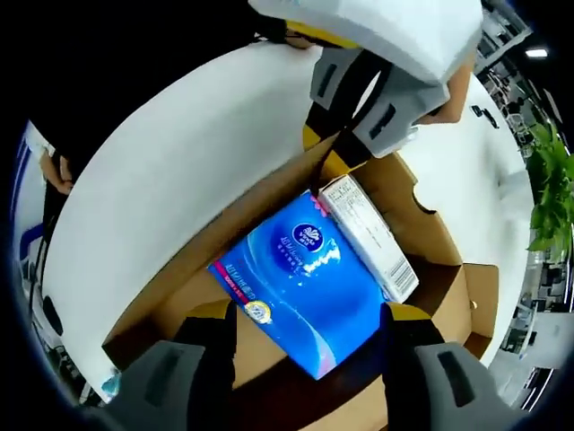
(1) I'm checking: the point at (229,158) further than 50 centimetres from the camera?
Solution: No
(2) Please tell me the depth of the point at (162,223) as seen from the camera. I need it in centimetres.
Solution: Approximately 16.8 centimetres
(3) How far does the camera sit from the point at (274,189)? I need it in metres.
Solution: Approximately 0.131 metres
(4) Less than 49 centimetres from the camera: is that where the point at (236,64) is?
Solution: Yes
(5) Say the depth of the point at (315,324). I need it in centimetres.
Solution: Approximately 12.3 centimetres
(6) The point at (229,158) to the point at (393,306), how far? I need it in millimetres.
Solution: Approximately 203 millimetres
